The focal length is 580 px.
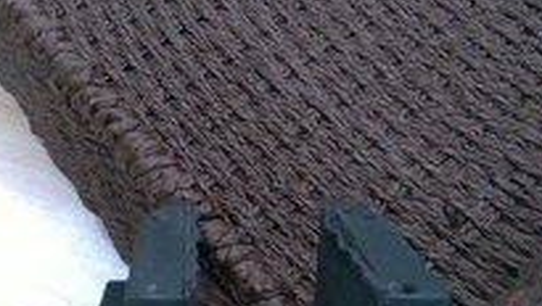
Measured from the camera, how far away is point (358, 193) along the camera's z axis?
222mm

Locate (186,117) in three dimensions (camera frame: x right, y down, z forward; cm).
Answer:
(-3.5, -1.4, 23.7)

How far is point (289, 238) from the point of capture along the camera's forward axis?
207 mm

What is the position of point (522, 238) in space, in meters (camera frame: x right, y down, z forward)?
(0.089, 0.031, 0.213)

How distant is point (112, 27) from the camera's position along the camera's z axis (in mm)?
265

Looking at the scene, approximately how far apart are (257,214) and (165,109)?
0.062 meters

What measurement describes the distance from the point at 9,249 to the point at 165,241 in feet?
0.550

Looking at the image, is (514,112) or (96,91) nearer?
(96,91)

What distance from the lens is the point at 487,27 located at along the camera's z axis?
0.282 m

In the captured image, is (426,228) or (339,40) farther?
(339,40)

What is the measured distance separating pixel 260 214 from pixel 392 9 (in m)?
0.131

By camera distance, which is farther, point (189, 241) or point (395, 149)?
point (395, 149)

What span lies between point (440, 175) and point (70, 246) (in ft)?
0.492

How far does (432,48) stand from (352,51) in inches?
1.41

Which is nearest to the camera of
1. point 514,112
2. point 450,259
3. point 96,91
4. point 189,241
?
point 189,241

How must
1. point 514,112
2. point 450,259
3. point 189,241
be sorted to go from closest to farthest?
point 189,241 → point 450,259 → point 514,112

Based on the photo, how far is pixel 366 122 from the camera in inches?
9.53

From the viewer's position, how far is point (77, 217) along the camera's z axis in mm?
235

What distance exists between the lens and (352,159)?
0.231m

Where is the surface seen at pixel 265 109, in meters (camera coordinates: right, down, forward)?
(-0.003, -0.018, 0.242)

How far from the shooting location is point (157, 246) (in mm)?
87

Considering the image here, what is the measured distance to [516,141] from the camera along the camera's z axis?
0.241 meters
